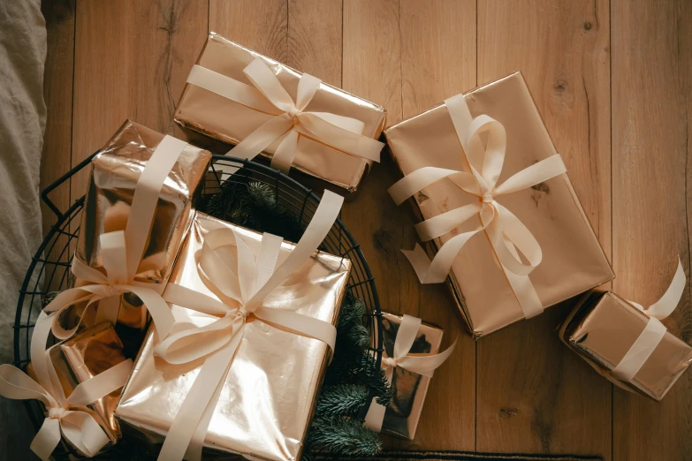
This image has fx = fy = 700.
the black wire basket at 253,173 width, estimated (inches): 14.2
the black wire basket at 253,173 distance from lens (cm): 78.5
